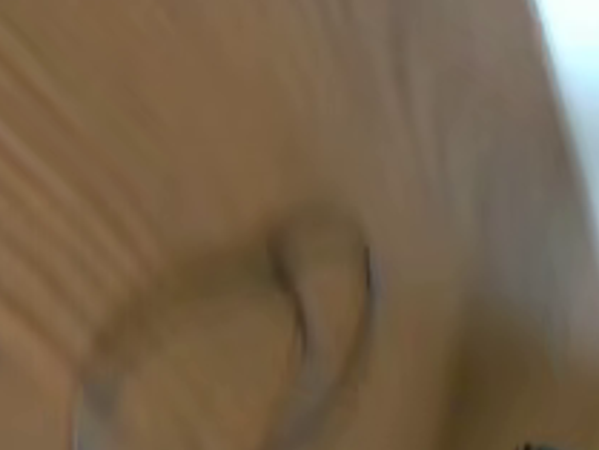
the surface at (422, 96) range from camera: 53.3 cm.
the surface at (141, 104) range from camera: 34.8 cm.
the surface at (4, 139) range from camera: 29.8 cm.
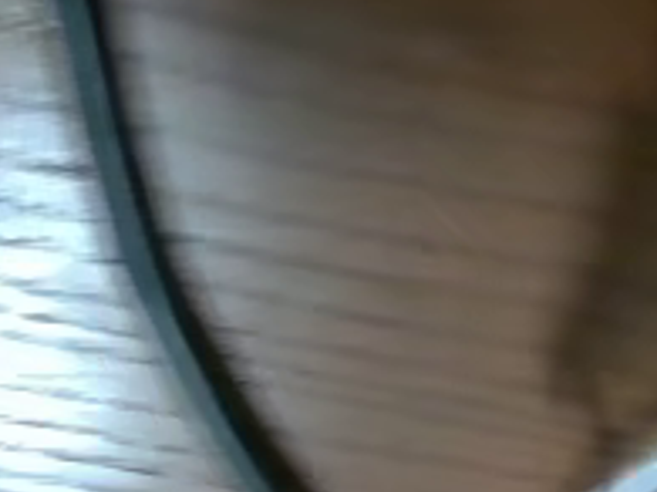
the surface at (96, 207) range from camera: 9.2 cm.
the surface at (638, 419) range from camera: 11.7 cm.
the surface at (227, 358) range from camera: 10.4 cm.
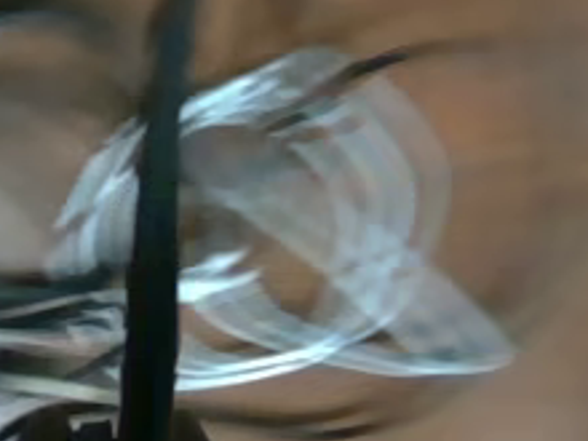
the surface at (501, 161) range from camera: 35.2 cm.
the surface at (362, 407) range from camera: 35.8 cm.
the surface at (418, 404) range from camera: 37.0 cm.
